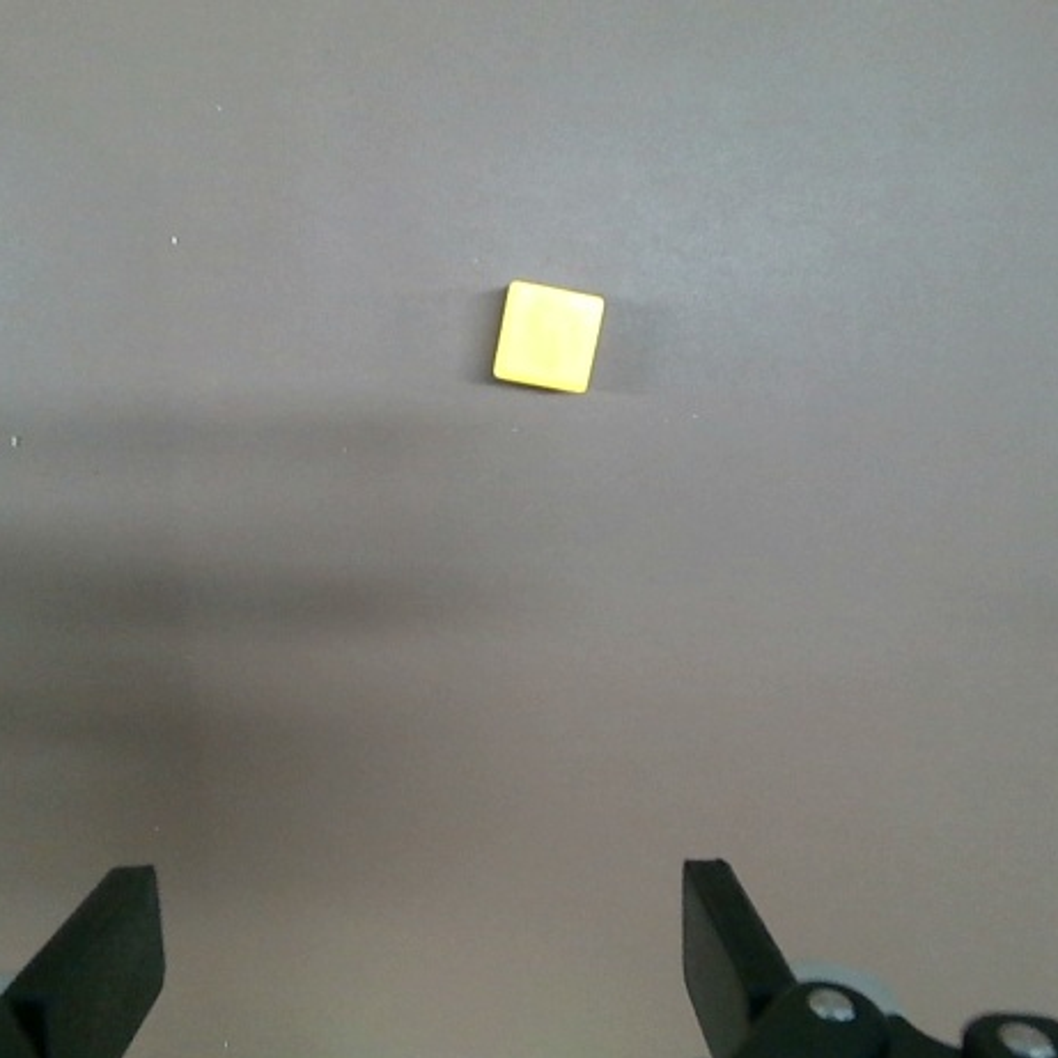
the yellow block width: 5.0 centimeters
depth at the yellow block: 46.0 centimeters
